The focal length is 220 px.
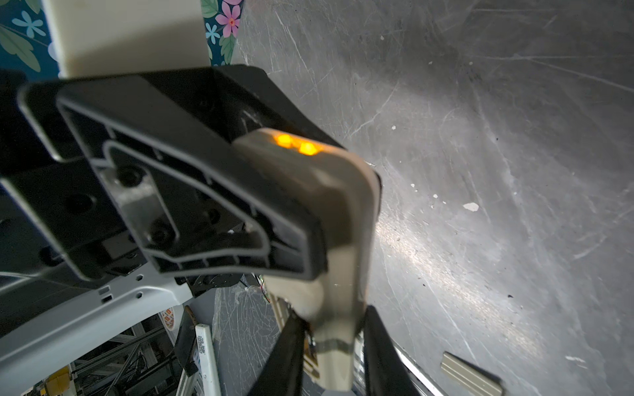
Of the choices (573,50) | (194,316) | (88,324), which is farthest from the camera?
(194,316)

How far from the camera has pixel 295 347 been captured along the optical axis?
0.072 m

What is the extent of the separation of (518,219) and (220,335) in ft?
1.991

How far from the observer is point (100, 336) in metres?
0.225

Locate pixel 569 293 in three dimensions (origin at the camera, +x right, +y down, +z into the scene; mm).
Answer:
(211, 87, 197)

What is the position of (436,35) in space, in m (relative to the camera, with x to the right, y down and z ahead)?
(0.112, -0.158, 0.241)

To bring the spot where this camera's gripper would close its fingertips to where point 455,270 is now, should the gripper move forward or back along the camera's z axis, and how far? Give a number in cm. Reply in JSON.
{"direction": "forward", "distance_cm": 15.2}

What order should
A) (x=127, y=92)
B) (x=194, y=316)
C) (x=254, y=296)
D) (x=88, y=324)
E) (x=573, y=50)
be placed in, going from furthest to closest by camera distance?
(x=194, y=316) → (x=254, y=296) → (x=88, y=324) → (x=573, y=50) → (x=127, y=92)

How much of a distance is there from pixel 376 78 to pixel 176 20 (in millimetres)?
238

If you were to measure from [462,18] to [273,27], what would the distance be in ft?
0.955

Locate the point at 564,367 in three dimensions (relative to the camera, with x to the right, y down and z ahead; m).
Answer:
(0.212, 0.153, 0.202)

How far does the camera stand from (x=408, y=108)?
26.3cm

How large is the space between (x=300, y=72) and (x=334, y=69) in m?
0.065

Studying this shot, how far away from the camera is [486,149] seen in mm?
224

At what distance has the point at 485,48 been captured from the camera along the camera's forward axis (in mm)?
219

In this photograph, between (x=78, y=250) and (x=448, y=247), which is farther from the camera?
(x=448, y=247)

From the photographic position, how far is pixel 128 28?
7.9cm

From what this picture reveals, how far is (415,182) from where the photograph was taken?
10.37 inches

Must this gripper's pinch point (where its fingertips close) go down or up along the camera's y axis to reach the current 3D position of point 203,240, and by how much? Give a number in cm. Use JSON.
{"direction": "up", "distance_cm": 3.4}

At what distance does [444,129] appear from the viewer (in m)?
0.243

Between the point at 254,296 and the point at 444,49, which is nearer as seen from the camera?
the point at 444,49

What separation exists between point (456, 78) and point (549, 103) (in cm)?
8.2

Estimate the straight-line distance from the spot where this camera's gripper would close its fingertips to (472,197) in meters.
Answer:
0.207

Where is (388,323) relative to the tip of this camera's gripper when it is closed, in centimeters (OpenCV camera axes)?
(7.5, 11.5, 20.0)

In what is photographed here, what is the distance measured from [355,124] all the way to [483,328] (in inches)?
10.41

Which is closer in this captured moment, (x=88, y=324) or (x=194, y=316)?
(x=88, y=324)

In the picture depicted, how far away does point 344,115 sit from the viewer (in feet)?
1.015
